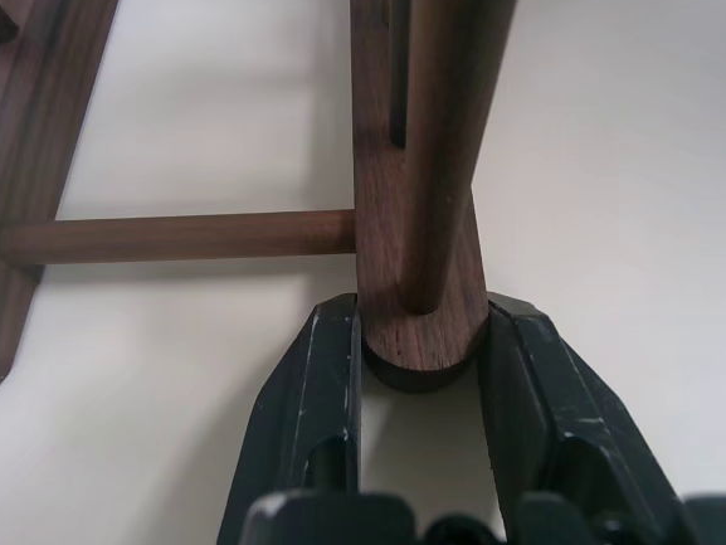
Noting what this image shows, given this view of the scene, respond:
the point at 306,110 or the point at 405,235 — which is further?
the point at 306,110

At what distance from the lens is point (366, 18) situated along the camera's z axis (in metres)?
0.12

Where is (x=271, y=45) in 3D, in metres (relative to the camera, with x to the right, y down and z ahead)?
(-0.029, -0.071, 0.155)

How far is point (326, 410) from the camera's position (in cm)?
6.5

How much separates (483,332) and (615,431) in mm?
29

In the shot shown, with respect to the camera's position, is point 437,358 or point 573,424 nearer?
point 573,424

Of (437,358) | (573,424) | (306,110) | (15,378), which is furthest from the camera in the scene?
(306,110)

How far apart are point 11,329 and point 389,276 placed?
0.09 metres

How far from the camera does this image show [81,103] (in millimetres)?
150

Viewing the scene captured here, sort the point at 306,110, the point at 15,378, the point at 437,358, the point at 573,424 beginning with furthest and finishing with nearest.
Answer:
the point at 306,110, the point at 15,378, the point at 437,358, the point at 573,424

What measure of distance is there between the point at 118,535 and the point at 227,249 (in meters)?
0.06

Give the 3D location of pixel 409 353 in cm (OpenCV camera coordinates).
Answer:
(0.8, 1.4, 8.6)

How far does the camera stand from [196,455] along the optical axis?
100mm

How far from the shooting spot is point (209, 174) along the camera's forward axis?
0.439ft

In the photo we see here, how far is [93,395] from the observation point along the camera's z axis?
108 mm

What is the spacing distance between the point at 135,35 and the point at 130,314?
103 millimetres

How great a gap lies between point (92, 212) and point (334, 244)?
0.07 meters

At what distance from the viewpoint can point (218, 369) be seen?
4.25 inches

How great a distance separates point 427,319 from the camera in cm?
8.8

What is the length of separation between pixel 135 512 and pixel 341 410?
0.06 metres

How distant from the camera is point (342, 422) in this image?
64 mm

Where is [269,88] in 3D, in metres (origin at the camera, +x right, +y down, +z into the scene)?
(-0.027, -0.055, 0.147)

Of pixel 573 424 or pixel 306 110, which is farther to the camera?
pixel 306 110
